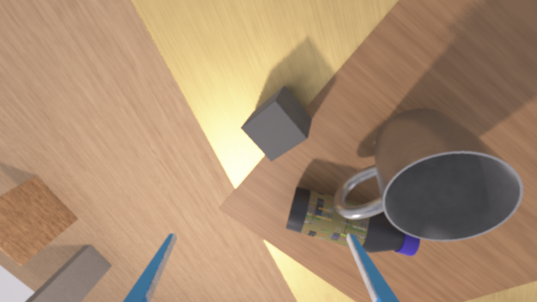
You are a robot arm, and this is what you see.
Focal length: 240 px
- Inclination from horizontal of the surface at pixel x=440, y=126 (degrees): 88
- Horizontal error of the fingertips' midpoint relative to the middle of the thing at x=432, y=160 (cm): 10.7
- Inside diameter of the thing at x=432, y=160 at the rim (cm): 6.7
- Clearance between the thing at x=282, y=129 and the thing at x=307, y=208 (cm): 4.7
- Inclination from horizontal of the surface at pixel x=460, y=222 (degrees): 90
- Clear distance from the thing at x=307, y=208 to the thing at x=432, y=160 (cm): 1.7
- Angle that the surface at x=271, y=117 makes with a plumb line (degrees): 90
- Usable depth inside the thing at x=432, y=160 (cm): 7.5
